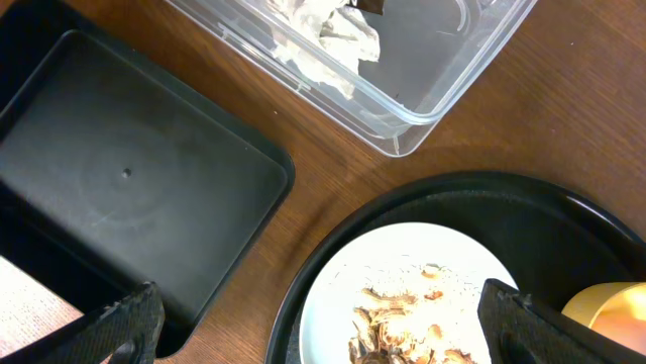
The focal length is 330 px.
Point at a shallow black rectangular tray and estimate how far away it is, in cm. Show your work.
Location: (146, 185)
Endpoints: (32, 275), (166, 73)
Apparent size = sqrt((166 - 32)**2 + (275 - 73)**2) = 242 px
Real size ~ 19.6 cm
Depth = focal length * real size / apparent size = 330 * 19.6 / 242 = 26.7 cm
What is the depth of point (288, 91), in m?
0.303
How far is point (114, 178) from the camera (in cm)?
29.3
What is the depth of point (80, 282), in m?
0.270
